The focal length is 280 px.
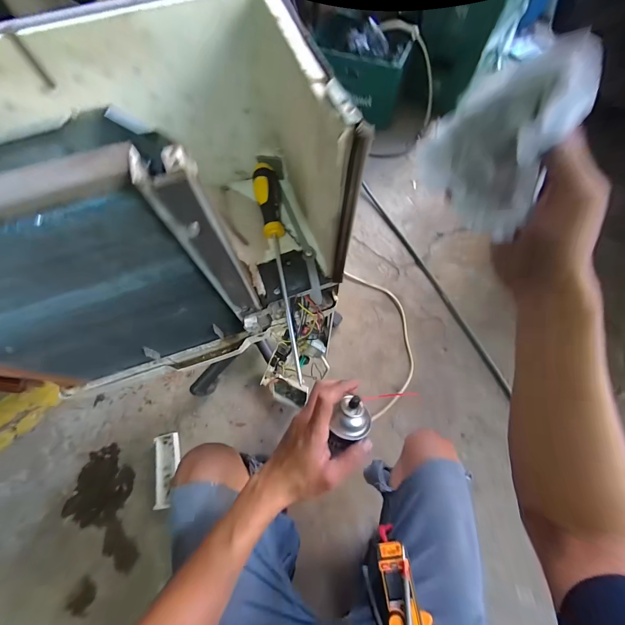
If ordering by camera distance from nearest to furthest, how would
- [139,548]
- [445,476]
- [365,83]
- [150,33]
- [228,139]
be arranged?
1. [150,33]
2. [228,139]
3. [445,476]
4. [139,548]
5. [365,83]

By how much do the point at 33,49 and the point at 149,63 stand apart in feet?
0.29

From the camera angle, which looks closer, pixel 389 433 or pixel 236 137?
pixel 236 137

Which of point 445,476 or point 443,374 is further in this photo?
point 443,374

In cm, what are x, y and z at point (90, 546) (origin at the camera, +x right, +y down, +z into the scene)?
(-60.0, 63.4, 75.7)

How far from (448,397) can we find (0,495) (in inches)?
53.84

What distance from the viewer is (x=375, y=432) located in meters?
0.89

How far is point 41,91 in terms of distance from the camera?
0.868ft

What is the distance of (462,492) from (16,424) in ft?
4.20

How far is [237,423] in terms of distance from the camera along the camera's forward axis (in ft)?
2.90

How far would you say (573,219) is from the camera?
0.22m

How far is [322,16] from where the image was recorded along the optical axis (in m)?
1.36

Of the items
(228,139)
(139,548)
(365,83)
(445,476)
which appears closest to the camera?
(228,139)

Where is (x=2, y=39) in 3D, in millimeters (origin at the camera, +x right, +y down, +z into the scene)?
(-257, -226, 231)

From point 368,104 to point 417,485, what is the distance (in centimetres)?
145.2

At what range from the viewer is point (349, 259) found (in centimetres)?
107.6

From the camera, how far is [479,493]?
815mm

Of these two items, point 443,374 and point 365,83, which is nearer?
point 443,374

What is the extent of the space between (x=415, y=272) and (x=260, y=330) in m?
0.79

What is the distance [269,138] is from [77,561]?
1118 millimetres

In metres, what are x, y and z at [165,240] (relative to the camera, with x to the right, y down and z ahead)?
(-0.116, -0.057, 0.219)

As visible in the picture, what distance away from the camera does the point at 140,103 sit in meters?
0.30

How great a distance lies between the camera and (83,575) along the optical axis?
2.415 ft
